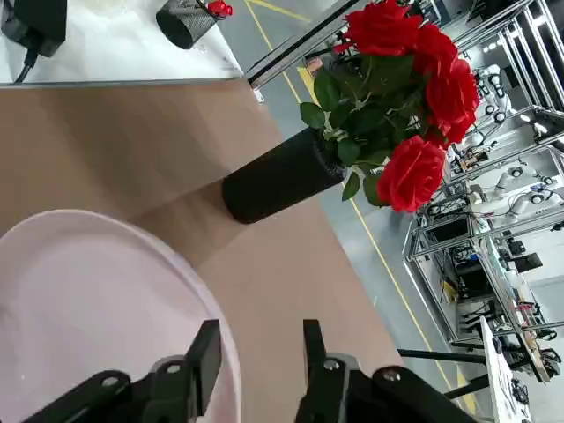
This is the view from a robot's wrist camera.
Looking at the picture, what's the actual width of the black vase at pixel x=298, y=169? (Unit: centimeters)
9.0 cm
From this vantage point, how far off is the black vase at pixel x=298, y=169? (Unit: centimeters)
49.3 cm
